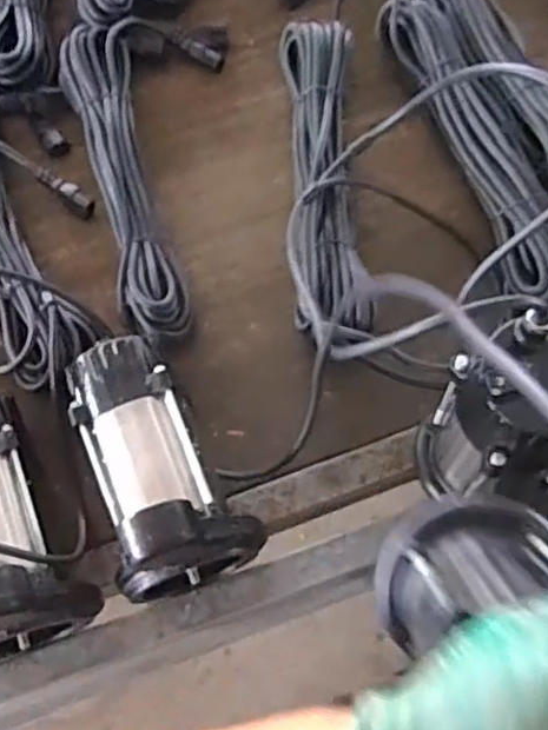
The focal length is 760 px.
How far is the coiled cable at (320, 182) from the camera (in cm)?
72.8
